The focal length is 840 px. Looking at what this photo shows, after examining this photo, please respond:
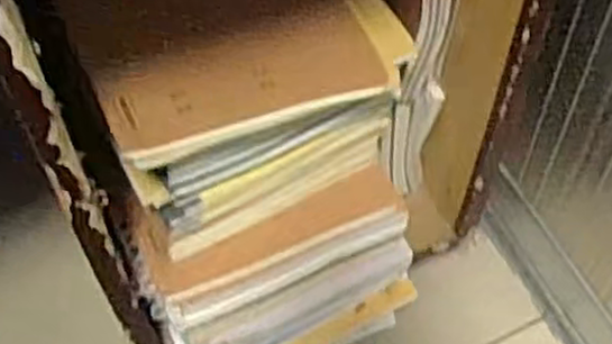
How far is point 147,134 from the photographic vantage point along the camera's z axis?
0.50 m

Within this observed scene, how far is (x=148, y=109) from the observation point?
500 mm

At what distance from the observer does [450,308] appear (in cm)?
84.9

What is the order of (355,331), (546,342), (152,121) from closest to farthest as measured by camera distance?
1. (152,121)
2. (355,331)
3. (546,342)

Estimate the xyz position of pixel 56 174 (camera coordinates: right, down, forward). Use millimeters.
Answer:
(-127, 1, 444)

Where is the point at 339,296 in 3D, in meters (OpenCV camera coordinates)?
(0.027, 0.099, 0.670)

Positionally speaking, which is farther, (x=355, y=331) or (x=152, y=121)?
(x=355, y=331)

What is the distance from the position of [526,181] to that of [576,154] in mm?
101

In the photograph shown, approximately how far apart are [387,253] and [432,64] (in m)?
0.15

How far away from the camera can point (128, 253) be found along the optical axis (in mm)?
615

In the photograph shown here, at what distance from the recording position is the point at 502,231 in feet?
2.84

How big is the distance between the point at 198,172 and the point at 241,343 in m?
0.16

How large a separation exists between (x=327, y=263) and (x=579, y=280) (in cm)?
28.3

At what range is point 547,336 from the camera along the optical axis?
0.81 meters

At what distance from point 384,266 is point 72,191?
0.962 feet

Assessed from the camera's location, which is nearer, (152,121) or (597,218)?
(152,121)

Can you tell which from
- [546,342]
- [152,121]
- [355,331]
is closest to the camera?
[152,121]

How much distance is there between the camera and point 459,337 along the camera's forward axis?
32.87 inches

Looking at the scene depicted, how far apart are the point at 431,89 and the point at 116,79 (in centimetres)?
28.2

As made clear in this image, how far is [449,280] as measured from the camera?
85.8 cm

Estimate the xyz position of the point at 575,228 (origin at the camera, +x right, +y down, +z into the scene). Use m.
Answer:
(0.247, 0.052, 0.750)

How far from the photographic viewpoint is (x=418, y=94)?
0.68 metres
